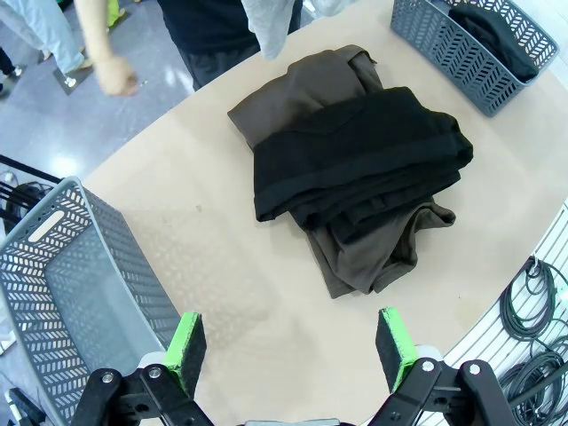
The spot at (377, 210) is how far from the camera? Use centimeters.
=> Approximately 35.7 centimeters
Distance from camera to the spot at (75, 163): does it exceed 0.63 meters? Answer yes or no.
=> Yes
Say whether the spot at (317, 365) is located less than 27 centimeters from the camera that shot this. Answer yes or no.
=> No
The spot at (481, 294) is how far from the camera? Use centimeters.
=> Approximately 42.3 centimeters
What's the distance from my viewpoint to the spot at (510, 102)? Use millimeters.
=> Approximately 497 millimeters
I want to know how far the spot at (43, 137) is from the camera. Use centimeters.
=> Approximately 159.4 centimeters
